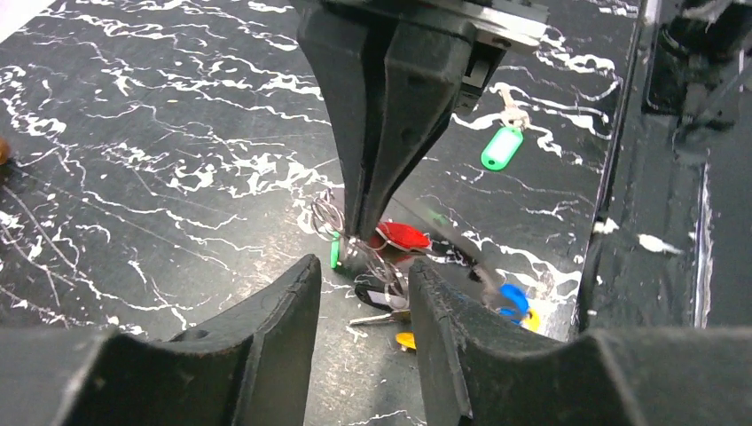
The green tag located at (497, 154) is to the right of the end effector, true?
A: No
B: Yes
B
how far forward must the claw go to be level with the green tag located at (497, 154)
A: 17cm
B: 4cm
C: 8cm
A
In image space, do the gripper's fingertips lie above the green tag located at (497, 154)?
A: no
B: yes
A
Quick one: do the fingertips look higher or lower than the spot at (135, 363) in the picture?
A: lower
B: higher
B
